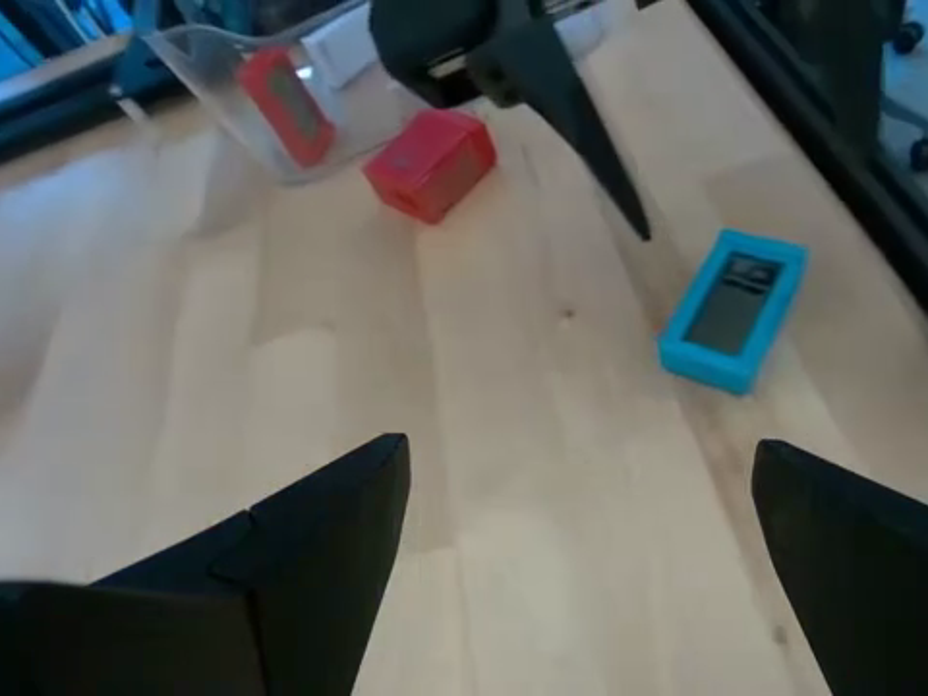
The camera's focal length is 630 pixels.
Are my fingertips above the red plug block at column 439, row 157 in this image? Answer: no
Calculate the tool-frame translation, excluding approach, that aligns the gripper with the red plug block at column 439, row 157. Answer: 5.2 centimetres to the left, 4.1 centimetres up
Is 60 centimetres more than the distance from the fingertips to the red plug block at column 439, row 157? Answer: yes
